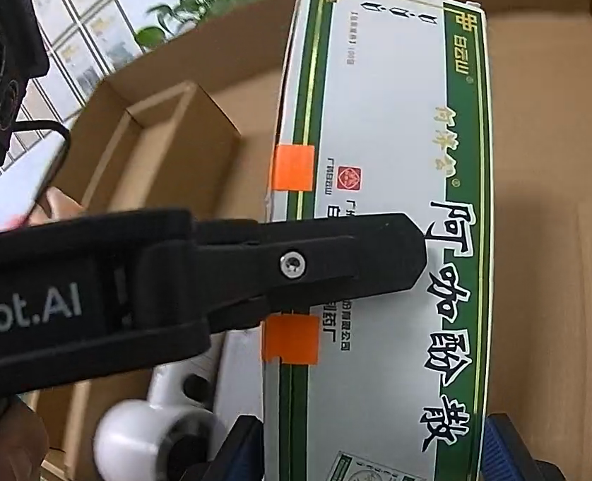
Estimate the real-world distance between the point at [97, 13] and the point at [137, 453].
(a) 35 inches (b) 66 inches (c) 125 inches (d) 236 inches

b

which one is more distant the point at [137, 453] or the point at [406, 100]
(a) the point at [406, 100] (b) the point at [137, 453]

b

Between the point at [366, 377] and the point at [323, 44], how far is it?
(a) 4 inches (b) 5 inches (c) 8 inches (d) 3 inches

a

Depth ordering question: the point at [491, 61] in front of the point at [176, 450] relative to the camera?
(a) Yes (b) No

b

